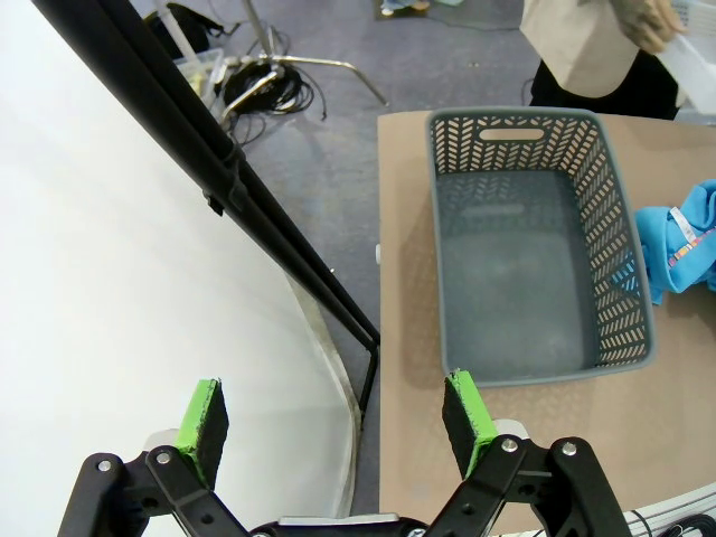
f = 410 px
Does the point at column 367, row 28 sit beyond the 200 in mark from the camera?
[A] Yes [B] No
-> B
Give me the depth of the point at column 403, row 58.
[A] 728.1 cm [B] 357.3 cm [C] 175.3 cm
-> C
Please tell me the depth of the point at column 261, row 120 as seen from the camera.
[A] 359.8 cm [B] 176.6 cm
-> B
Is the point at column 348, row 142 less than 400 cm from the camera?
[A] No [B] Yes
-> B
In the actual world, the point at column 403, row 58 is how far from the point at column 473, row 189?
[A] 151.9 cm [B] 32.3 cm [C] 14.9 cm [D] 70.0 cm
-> A
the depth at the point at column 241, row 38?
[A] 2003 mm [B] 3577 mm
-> A
